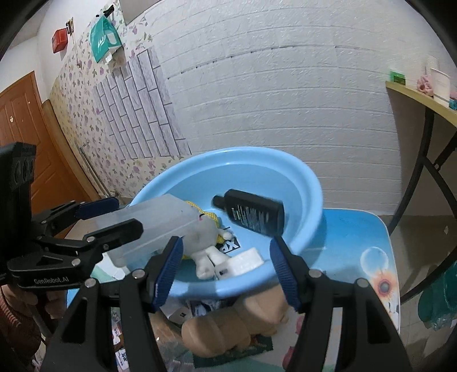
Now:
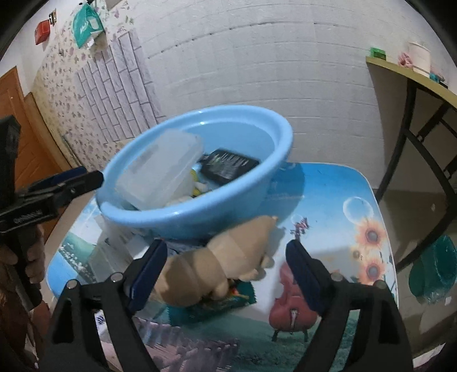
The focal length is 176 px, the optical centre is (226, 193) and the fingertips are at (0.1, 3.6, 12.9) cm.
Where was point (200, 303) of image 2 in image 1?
[224, 354]
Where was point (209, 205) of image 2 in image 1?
[240, 289]
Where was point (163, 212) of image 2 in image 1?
[195, 287]
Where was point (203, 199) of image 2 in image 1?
[234, 283]
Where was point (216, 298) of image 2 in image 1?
[239, 349]
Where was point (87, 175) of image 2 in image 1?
[122, 225]
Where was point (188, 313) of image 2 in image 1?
[212, 359]
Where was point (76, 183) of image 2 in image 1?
[110, 237]
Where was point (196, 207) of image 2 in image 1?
[228, 289]
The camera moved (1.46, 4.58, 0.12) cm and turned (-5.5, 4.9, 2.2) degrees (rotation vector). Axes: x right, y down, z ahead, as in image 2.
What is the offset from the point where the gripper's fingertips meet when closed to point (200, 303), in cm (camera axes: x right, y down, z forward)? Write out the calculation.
In image 1: (224, 354)
Lens distortion: too large to triangulate
Depth ≈ 13.6 cm
Right of the camera ≈ -2.4 cm
Down from the camera ≈ 10.0 cm
Offset = (right, down, depth) - fingertips = (-2.4, 10.0, 13.6) - (0.1, 3.6, 12.9) = (-2.5, 6.4, 0.7) cm
Is that point where the fingertips would close? no
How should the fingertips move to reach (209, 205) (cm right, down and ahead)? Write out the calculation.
In image 1: (240, 289)
Lens distortion: too large to triangulate
Depth ≈ 11.4 cm
Right of the camera = (x - centre x) · depth / focal length = (209 - 226) · 11.4 / 176 = -1.1 cm
Down from the camera = (y - centre y) · depth / focal length = (205 - 193) · 11.4 / 176 = 0.8 cm
Offset = (right, down, depth) - fingertips = (-1.1, 0.8, 11.4) - (0.1, 3.6, 12.9) = (-1.2, -2.8, -1.5) cm
Is that point where the fingertips would close? no
